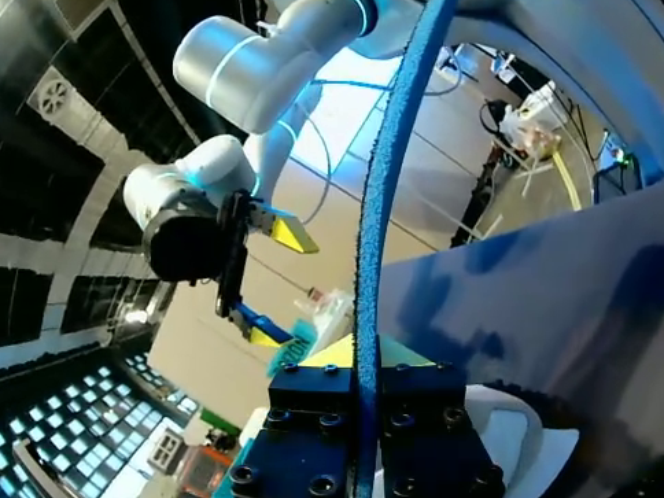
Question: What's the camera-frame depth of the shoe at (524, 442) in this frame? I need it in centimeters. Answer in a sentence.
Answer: From the lens, the shoe at (524, 442) is about 12.2 cm away.

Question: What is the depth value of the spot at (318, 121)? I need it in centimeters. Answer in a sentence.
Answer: The spot at (318, 121) is at a depth of 178.2 cm.

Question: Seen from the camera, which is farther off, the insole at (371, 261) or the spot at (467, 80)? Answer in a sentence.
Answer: As for the insole at (371, 261) and the spot at (467, 80), the farther away is the spot at (467, 80).

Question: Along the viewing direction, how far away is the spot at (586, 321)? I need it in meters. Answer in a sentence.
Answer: The distance from the camera to the spot at (586, 321) is 0.176 m.

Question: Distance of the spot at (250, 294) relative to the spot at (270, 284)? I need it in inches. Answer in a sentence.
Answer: The estimated distance from the spot at (250, 294) to the spot at (270, 284) is 7.7 in.

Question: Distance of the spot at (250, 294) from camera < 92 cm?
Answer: No.

